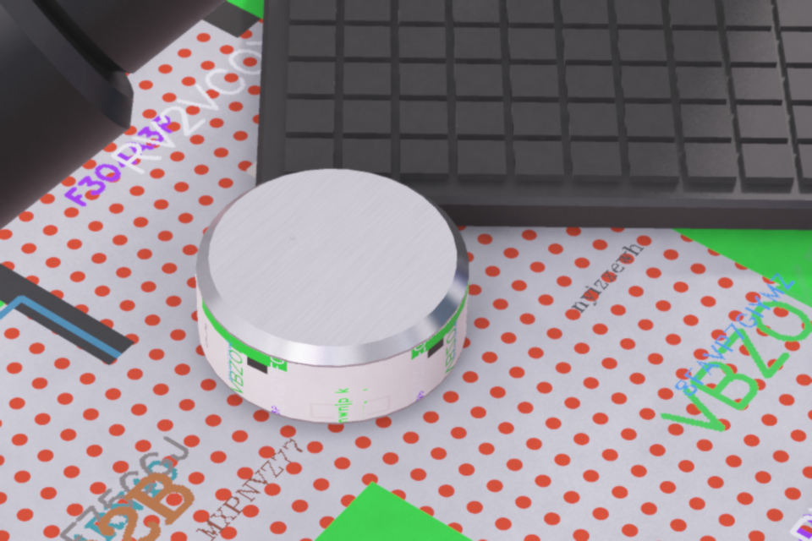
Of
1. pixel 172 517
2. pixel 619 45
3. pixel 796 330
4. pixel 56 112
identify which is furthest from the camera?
pixel 619 45

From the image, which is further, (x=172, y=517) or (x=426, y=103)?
(x=426, y=103)

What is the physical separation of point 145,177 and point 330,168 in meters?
0.065

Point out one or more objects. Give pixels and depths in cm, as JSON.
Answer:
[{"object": "can", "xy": [332, 296], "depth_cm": 84.6}]

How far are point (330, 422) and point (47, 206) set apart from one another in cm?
13.6

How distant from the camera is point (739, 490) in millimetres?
841

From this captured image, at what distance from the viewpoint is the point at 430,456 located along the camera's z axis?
84.8 cm

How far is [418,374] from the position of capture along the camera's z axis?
33.41 inches

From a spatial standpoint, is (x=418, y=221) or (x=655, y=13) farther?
(x=655, y=13)

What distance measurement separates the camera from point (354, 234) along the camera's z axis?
86.4 centimetres

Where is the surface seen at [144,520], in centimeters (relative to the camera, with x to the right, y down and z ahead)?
(-7.8, 7.5, 82.8)

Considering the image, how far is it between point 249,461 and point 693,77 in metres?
0.216

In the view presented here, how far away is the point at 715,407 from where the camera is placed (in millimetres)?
865

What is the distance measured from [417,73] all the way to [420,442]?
0.152 m

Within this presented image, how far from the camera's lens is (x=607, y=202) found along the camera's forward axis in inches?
35.76

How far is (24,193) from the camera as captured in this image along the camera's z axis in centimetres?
53.8

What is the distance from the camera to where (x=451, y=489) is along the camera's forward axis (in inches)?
33.04

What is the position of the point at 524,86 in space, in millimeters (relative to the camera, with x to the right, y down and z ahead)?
(40, -62, 941)
